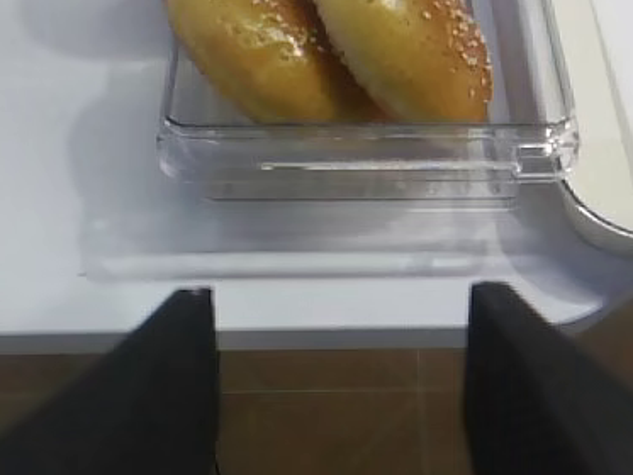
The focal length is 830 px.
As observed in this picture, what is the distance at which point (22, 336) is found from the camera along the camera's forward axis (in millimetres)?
283

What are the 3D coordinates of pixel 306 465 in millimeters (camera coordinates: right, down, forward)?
(-12, 283, 1060)

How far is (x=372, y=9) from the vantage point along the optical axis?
25.3 cm

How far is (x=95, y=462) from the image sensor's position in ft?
0.24

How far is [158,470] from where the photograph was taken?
8.9 cm

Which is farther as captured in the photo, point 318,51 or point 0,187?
point 0,187

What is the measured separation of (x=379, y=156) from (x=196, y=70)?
67 mm

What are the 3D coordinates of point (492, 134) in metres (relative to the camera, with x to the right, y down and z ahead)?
(0.057, -0.033, 0.265)

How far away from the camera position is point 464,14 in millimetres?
283

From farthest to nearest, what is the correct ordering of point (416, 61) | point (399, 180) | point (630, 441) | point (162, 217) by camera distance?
point (162, 217)
point (399, 180)
point (416, 61)
point (630, 441)

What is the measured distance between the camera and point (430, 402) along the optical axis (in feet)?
3.61

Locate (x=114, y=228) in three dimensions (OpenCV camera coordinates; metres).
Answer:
(-0.073, -0.004, 0.303)

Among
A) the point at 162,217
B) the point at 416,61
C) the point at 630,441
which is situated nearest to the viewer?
the point at 630,441

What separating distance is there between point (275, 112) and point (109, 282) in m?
0.09

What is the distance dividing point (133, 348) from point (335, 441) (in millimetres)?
1008

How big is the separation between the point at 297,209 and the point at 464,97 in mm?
75

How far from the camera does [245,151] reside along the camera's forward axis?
0.861 feet

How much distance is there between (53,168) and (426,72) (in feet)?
0.48

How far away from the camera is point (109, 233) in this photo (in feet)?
0.99

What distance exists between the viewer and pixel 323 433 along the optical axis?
42.53 inches

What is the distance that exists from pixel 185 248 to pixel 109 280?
1.11 inches

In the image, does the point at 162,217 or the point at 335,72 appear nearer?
the point at 335,72

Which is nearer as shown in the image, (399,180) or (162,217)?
(399,180)
